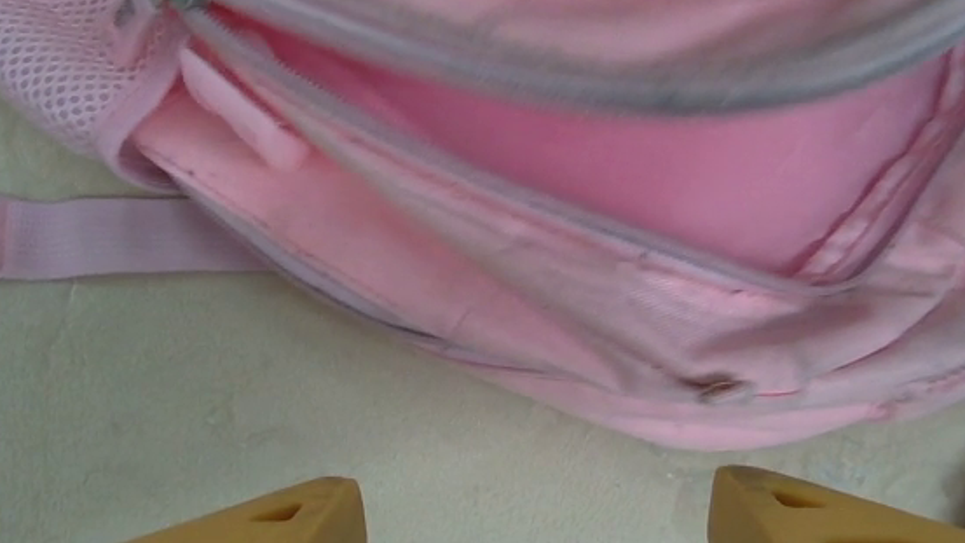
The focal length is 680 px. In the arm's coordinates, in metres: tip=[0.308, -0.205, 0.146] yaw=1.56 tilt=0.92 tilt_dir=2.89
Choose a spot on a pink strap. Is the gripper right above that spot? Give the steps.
Pink strap: at (81, 238)
Going straight down, the gripper lands at: (399, 534)
Error right in the image: about -0.107 m
Error up in the image: about 0.084 m
Image right, in the arm's axes = (cos(yaw), sin(yaw)) = (cos(1.56), sin(1.56)) = (0.011, 1.000)
Image up, in the arm's axes = (-sin(yaw), cos(yaw)) = (-1.000, 0.011)
Move = error right * image right + error up * image up = -0.107 * (0.011, 1.000) + 0.084 * (-1.000, 0.011) = (-0.085, -0.106) m
Target = tip + move = (0.308, -0.205) + (-0.085, -0.106) = (0.223, -0.311) m
Length of the move = sqrt((-0.085)^2 + (-0.106)^2) = 0.136 m
Lined up (within 0.02 m)? 0.136 >= 0.02, so no
